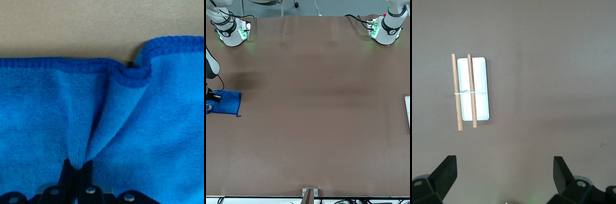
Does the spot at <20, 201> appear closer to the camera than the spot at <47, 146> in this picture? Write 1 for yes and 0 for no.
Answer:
1
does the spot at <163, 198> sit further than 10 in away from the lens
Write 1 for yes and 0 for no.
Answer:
0
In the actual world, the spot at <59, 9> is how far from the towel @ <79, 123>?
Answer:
Around 2.7 in
